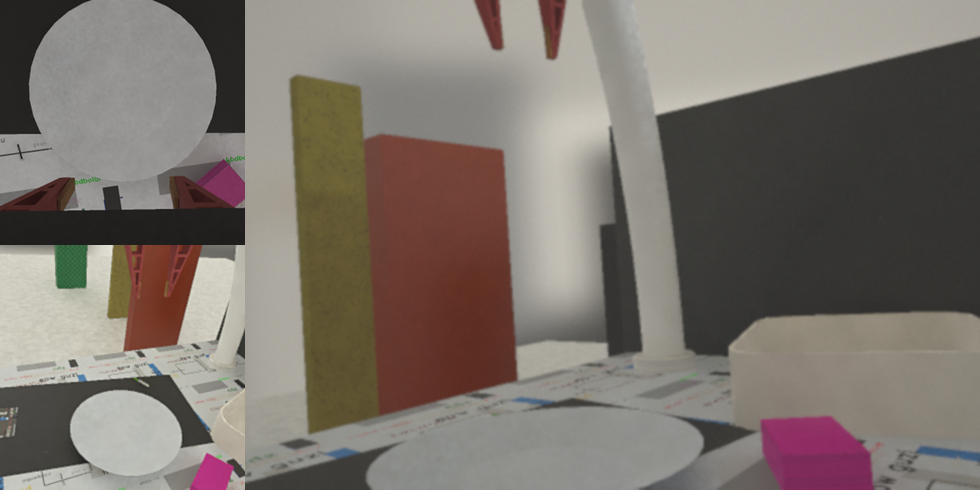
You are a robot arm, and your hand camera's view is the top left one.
fingertips to the block, forward component along the gripper's pointing direction only?

29.4 cm

To aim at the block, where should the TCP go, across and up or down?

12.1 cm to the right, 11.3 cm down

gap between jaw tips and the plate?

31.1 cm

